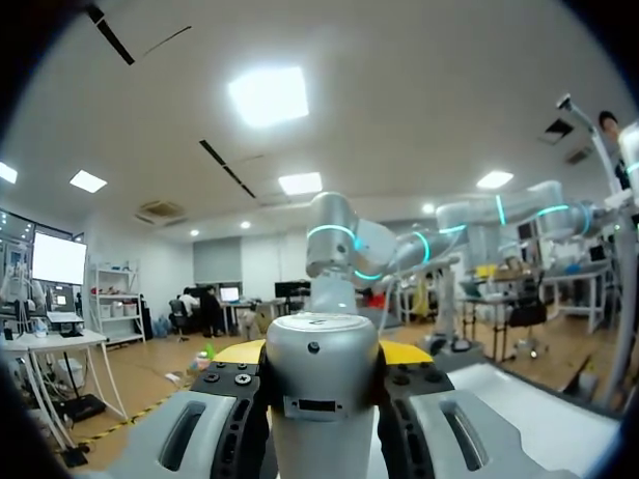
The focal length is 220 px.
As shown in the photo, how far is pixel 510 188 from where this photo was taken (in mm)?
3379

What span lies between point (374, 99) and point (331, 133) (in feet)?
2.145

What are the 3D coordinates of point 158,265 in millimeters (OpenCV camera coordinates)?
(-3762, 572, 4089)

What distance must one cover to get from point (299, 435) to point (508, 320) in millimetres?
2720

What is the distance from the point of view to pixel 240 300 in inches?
181.65

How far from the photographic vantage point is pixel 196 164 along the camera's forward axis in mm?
2350

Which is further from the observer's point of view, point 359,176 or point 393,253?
point 359,176

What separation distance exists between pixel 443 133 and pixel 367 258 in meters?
2.547

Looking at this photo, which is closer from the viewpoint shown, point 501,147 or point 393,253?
point 393,253

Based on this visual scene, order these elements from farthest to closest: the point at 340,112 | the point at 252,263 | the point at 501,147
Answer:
the point at 252,263, the point at 501,147, the point at 340,112

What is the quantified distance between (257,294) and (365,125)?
13.374 feet

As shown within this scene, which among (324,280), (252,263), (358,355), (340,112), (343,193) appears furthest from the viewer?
(252,263)

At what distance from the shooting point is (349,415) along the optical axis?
2.66 inches

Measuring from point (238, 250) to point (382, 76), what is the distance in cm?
458.9

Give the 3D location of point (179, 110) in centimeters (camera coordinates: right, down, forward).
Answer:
(-127.9, -119.1, 144.9)

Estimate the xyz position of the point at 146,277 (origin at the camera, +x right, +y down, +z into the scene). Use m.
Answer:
(-3.845, 0.790, 3.718)

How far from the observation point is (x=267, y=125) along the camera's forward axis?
197.6 centimetres

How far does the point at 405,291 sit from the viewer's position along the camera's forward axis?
15.083 feet

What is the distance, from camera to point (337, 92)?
162.9 centimetres

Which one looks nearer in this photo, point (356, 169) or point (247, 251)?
point (356, 169)

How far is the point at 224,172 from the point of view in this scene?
267.9 cm

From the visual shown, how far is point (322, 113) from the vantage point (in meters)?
1.894

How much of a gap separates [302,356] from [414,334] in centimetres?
385.7
